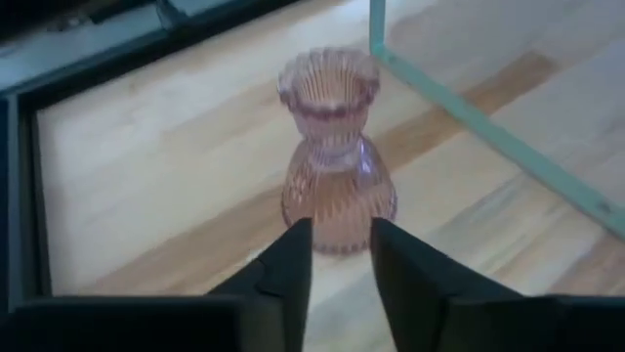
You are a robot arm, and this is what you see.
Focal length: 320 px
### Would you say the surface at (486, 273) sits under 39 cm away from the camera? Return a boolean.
True

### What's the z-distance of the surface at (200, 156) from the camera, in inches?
9.5 in

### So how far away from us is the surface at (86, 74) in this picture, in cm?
29.6 cm

